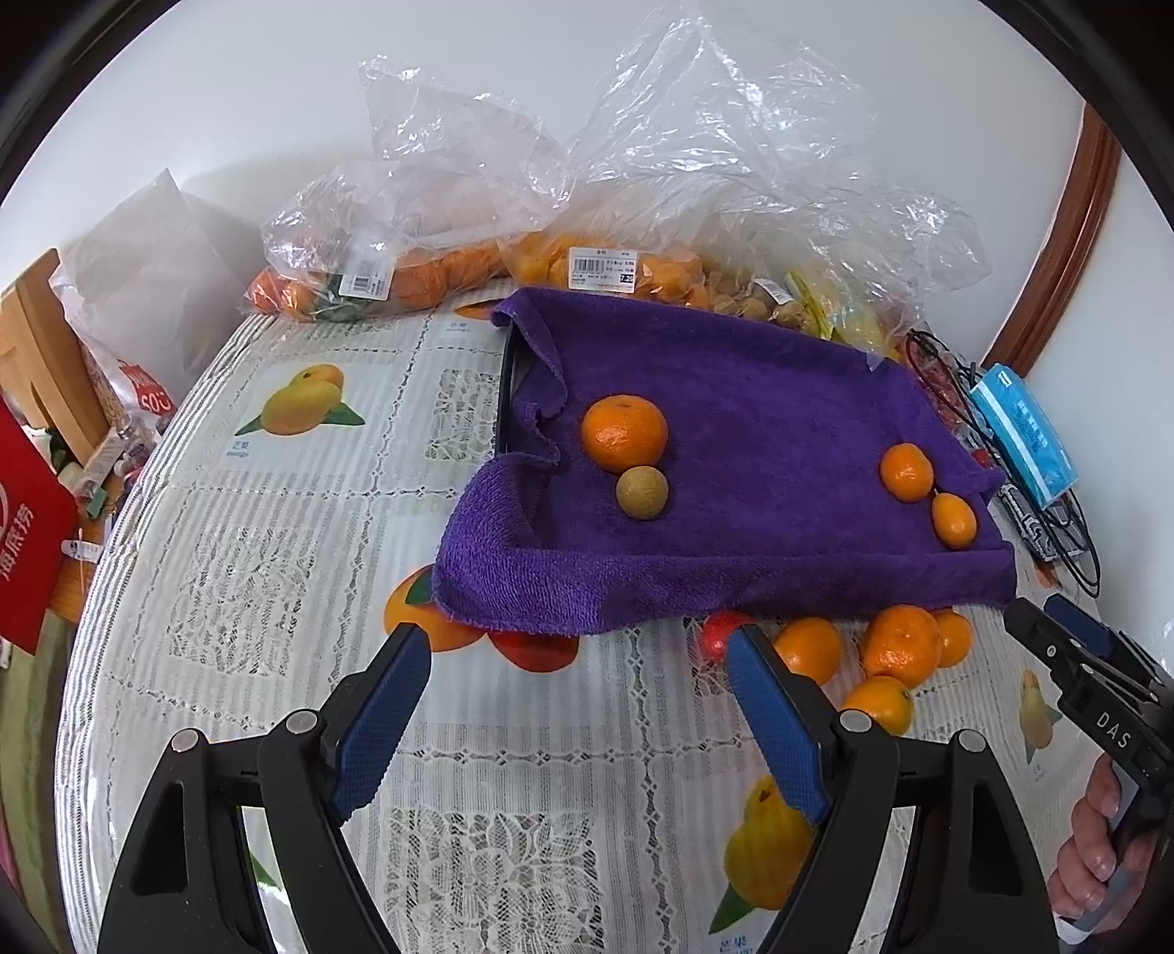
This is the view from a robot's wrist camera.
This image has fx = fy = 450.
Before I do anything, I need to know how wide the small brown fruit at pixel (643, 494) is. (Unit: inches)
1.0

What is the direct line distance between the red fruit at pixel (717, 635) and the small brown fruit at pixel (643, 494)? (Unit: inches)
2.8

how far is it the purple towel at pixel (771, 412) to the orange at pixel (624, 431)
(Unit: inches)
5.4

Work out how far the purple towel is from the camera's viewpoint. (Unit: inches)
11.2

